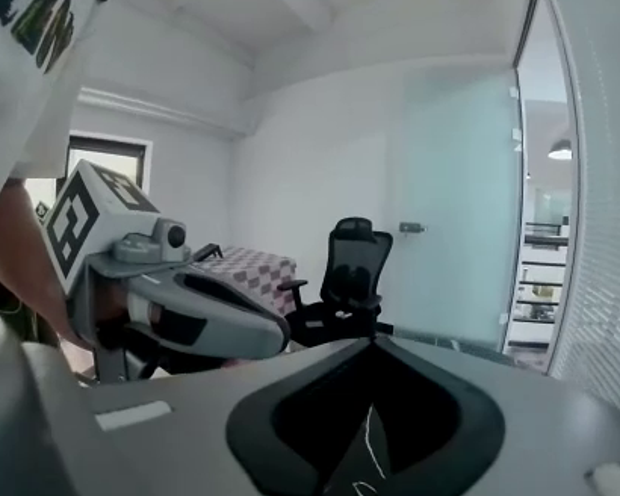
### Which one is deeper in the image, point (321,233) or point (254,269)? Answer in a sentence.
My answer is point (321,233).

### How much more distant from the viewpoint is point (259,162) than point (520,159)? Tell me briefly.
Close to 159 cm.

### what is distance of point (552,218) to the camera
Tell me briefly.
About 130 cm from the camera.

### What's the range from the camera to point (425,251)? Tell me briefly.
About 166 cm.

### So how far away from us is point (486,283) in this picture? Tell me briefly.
About 141 cm from the camera.

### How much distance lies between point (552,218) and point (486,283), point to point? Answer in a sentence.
I get 102 cm.

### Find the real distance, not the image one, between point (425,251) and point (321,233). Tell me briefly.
Roughly 102 cm.

